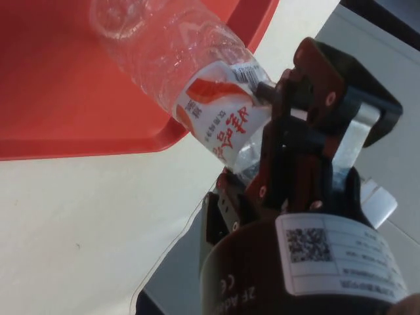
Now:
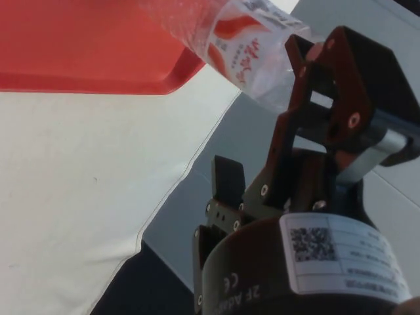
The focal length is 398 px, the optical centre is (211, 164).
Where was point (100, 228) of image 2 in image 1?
[88, 294]
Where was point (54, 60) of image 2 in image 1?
[17, 123]
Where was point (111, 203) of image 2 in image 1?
[100, 267]
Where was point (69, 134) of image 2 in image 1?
[43, 202]
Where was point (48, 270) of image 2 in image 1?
out of view
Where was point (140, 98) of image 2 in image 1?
[130, 156]
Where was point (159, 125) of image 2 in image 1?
[153, 182]
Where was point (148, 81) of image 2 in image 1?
[138, 138]
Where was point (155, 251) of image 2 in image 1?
[157, 303]
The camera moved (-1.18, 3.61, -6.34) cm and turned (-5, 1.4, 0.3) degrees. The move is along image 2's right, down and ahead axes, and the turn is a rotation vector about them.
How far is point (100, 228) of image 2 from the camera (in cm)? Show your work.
In image 1: (88, 294)
Lens distortion: small
Corrected for the turn = (88, 294) rotated by (5, -1.4, -0.3) degrees = (81, 258)
Parallax in y = 258 - 228 = 30 px
Pixels from centre = 258 - 164 = 94 px
Depth = (focal length * move down - pixels from centre * move ahead) / parallax = (398 * 3.61 - 94 * (-6.34)) / 30 = (1436.78 - (-595.96)) / 30 = 2032.74 / 30 = 67.8 cm
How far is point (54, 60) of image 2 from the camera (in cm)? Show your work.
In image 1: (17, 123)
Lens distortion: small
Corrected for the turn = (17, 123) rotated by (5, -1.4, -0.3) degrees = (2, 88)
Parallax in x = 2 - 54 = -52 px
Pixels from centre = 2 - 211 = -209 px
Depth = (focal length * move right - pixels from centre * move ahead) / parallax = (398 * (-1.18) - (-209) * (-6.34)) / (-52) = (-469.64 - 1325.06) / (-52) = -1794.7 / (-52) = 34.5 cm
